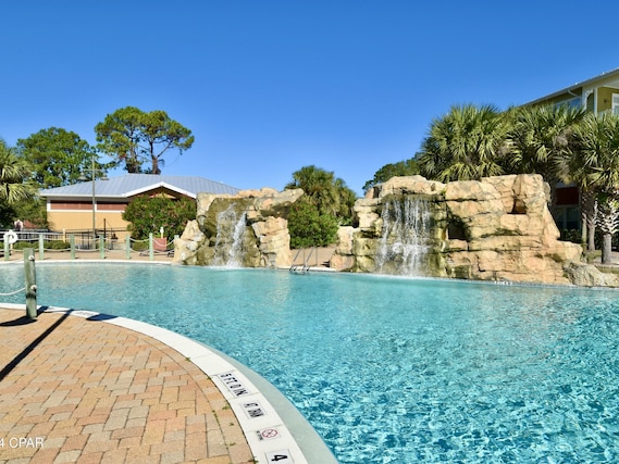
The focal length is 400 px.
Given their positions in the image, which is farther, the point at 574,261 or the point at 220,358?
the point at 574,261

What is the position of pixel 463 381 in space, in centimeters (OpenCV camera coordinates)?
(201, 195, 519)

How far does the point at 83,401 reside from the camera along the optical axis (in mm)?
3922

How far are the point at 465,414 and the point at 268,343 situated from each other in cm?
350

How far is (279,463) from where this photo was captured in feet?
9.38

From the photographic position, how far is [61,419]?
3.56 metres

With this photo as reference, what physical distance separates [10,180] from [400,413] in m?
29.5

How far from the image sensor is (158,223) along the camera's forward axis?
3021 cm

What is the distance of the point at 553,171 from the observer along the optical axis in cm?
2024

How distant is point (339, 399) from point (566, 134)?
1925 centimetres

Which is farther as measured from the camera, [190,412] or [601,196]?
[601,196]

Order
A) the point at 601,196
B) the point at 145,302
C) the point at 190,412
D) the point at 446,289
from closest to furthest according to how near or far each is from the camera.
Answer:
the point at 190,412, the point at 145,302, the point at 446,289, the point at 601,196

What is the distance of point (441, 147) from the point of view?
21.6 metres

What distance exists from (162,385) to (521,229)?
44.7 ft

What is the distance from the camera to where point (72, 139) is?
49.6 metres

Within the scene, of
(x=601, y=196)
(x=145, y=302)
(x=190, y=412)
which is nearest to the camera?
(x=190, y=412)

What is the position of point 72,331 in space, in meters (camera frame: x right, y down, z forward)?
(-3.86, 1.63, 6.56)

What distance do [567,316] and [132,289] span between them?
12154mm

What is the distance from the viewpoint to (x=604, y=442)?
3793 mm

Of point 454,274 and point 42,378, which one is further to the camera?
point 454,274

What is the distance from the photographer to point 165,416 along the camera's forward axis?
11.8 feet

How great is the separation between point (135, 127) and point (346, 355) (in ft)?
169

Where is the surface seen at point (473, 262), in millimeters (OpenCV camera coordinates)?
(6091, 1131, 14808)
